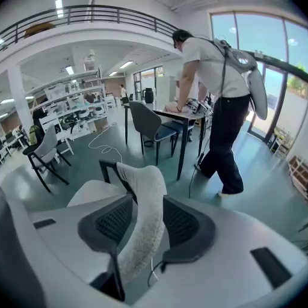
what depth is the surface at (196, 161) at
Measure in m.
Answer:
Approx. 1.39 m.
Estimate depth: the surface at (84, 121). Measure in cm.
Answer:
Approx. 194 cm.
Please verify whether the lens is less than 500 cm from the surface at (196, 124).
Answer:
Yes.
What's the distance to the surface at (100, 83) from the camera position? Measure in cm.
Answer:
Approx. 174 cm.
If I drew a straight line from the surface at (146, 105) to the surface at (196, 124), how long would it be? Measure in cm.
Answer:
Approx. 216 cm.
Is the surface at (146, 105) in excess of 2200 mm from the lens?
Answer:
No.
